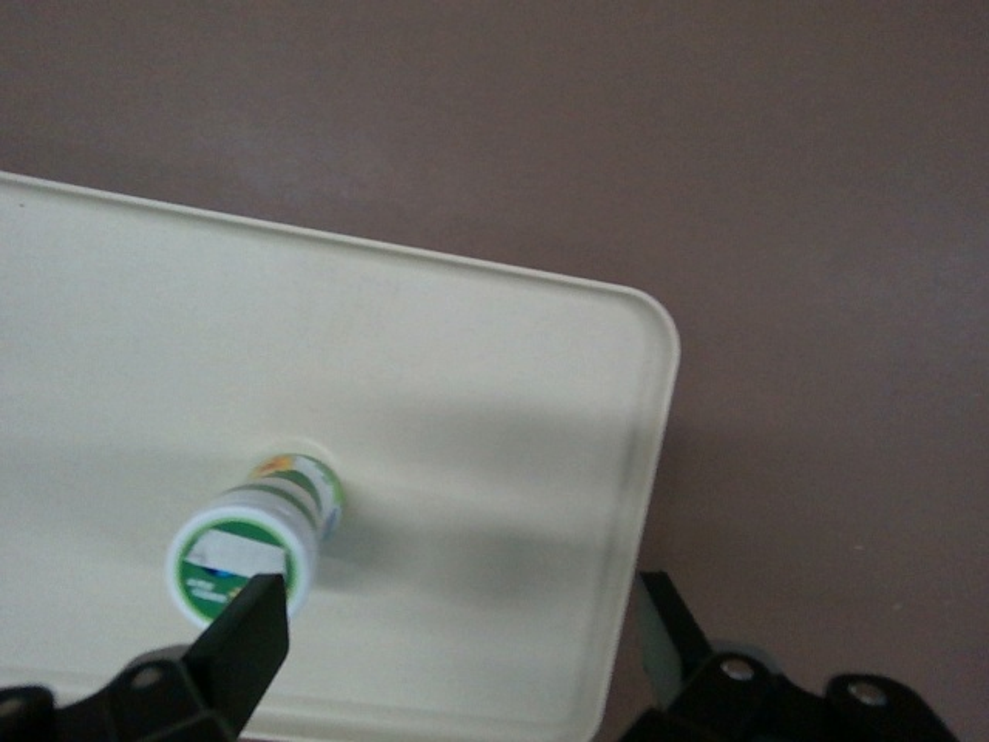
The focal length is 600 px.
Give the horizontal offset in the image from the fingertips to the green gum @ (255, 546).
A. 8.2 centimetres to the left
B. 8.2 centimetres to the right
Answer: A
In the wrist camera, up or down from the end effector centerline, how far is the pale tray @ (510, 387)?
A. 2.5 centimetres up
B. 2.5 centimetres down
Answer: A
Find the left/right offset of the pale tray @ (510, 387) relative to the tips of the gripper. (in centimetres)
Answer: 1.4 centimetres to the right
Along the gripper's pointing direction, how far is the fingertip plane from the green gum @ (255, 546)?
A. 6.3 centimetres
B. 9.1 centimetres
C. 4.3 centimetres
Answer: A
